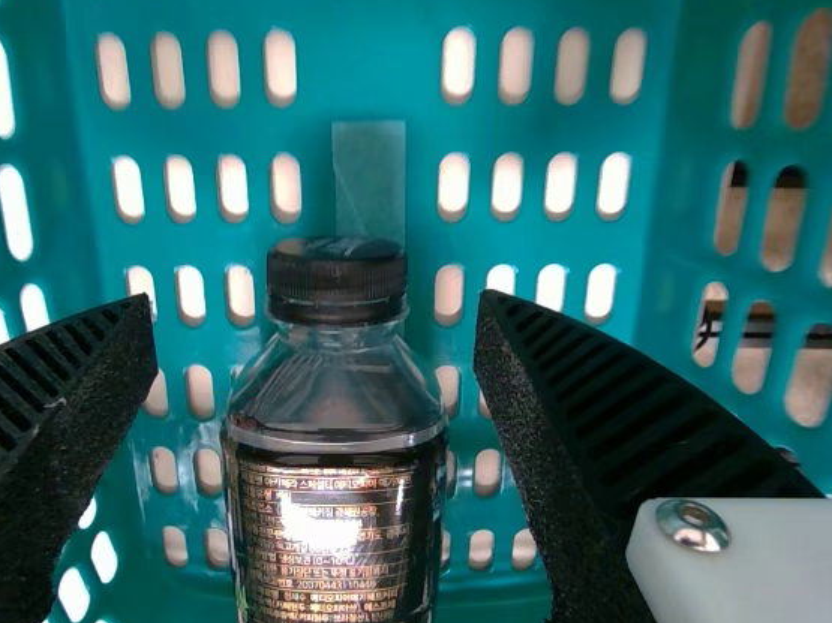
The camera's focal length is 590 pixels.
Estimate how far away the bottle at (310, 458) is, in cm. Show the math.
Real span ≈ 6.2 cm
Edge pixels: (222, 458), (444, 458)
Span in pixels = 444 − 222 = 222 px
Depth = focal length × real span / span in pixels = 590 × 6.2 / 222 = 16.5 cm
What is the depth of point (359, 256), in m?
0.157
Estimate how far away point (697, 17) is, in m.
0.176
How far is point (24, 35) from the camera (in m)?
0.171
